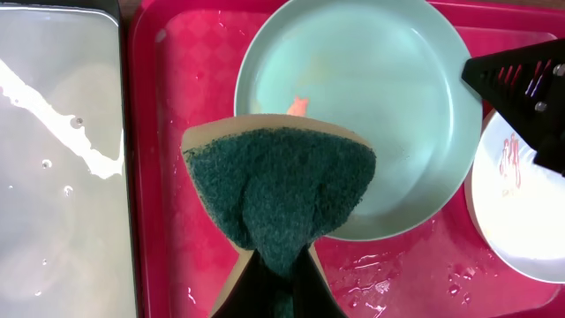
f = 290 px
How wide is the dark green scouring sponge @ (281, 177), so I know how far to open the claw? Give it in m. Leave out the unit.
0.037

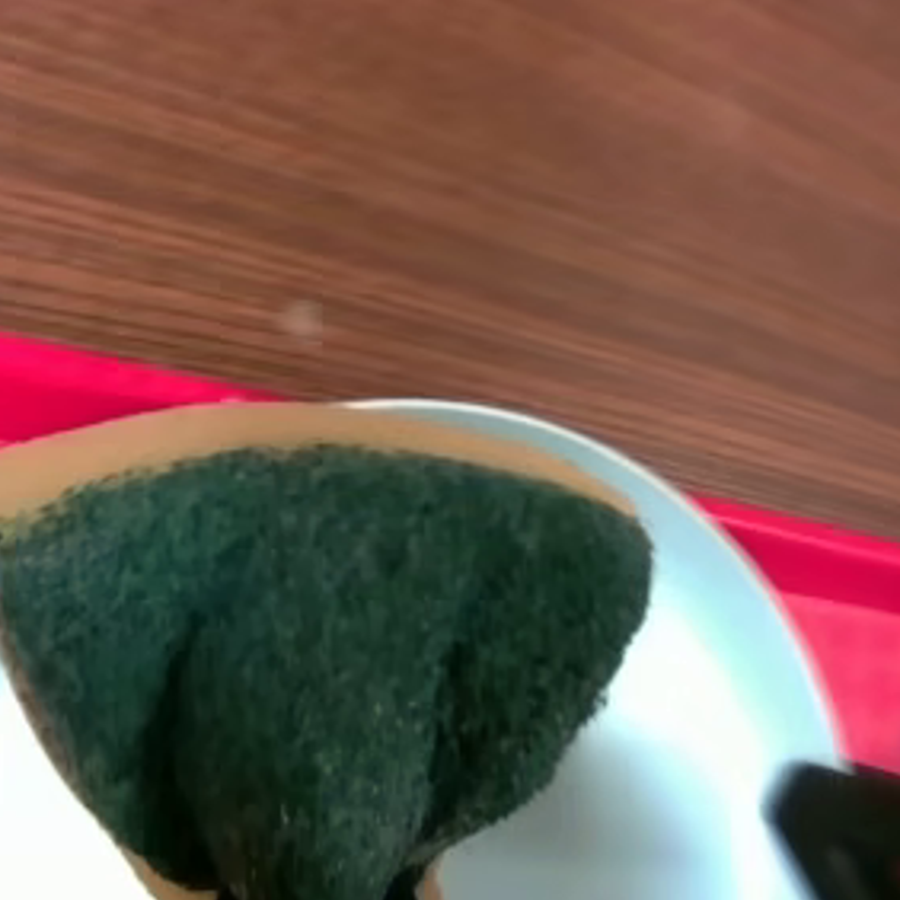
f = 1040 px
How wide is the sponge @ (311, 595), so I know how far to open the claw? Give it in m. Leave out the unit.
0.046

